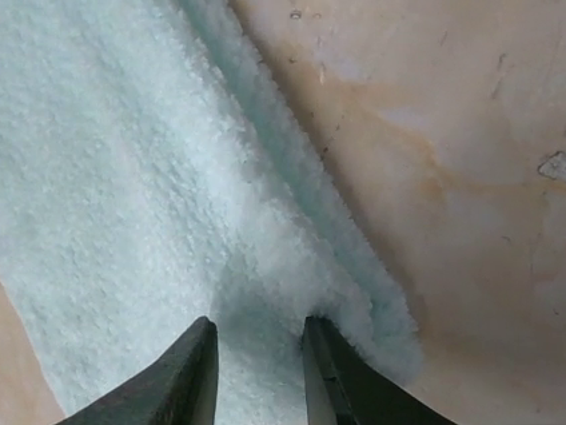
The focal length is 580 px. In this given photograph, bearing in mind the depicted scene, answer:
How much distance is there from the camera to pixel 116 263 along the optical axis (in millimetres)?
183

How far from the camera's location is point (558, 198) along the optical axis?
0.12m

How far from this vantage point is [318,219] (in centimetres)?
14.0

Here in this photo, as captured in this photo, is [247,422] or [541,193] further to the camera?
[247,422]

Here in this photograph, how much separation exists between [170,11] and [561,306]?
114 mm

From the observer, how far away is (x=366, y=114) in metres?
0.13

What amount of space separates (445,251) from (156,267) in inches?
3.37

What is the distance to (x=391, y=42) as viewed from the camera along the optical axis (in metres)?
0.13

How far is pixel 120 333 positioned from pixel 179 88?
0.09 meters

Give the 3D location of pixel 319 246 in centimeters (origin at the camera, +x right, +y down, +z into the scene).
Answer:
(0.9, 0.8, 13.9)

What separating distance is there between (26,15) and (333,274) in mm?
124

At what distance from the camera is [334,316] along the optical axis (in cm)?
13.9

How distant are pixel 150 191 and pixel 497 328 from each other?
3.92 inches

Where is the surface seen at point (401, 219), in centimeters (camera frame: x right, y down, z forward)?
(2.7, 0.2, 13.4)

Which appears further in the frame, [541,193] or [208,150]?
[208,150]

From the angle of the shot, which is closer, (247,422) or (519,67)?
(519,67)

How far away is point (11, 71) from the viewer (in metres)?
0.19

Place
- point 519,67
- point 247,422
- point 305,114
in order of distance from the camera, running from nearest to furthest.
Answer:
point 519,67 → point 305,114 → point 247,422

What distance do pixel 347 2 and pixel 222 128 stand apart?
0.04m

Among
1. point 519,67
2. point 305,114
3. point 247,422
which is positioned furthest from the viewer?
point 247,422

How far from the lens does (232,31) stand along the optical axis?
144 mm

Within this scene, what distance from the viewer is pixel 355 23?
0.13m

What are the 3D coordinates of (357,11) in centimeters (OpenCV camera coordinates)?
(1.6, -4.4, 13.0)
